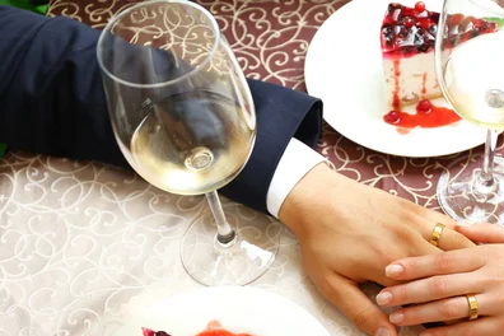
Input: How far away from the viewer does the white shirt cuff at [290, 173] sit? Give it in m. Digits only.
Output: 0.881
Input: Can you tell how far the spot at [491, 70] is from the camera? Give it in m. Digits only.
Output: 0.825
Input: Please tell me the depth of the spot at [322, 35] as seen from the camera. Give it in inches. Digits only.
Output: 39.0
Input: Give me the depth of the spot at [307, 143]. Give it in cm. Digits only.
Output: 92.5
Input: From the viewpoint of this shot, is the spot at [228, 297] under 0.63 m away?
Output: no
